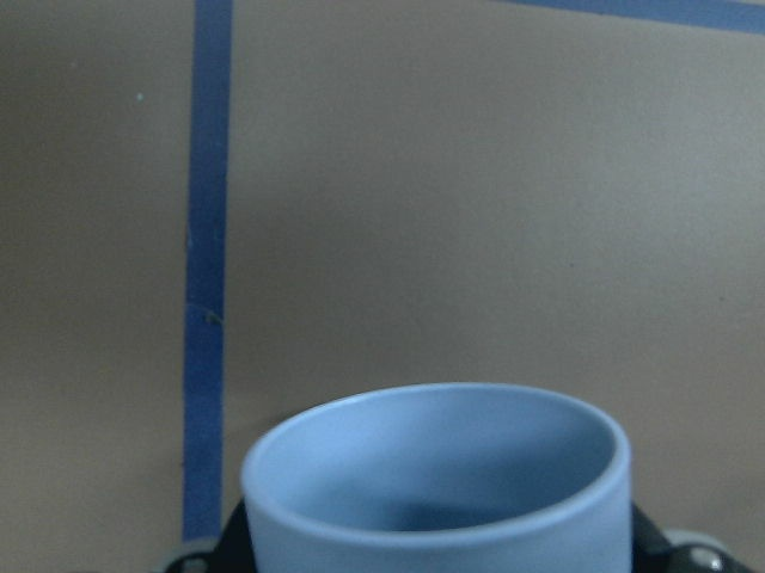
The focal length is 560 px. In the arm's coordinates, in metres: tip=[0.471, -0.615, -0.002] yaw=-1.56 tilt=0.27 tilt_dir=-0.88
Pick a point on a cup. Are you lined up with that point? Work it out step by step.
Cup: at (450, 476)
Spot straight below the gripper: (426, 487)
Gap right in the image ≈ 0.006 m
Gap up in the image ≈ 0.004 m
Image right, in the arm's axes = (cos(yaw), sin(yaw)) = (cos(-1.56), sin(-1.56)) = (0.011, -1.000)
Image up, in the arm's axes = (-sin(yaw), cos(yaw)) = (1.000, 0.011)
Move = gap right × image right + gap up × image up = 0.006 × (0.011, -1.000) + 0.004 × (1.000, 0.011) = (0.004, -0.006) m
Target = tip + move = (0.471, -0.615) + (0.004, -0.006) = (0.475, -0.621) m
Length of the move = √(0.004² + (-0.006)²) = 0.007 m
Lined up (within 0.02 m)? 0.007 < 0.02, so yes
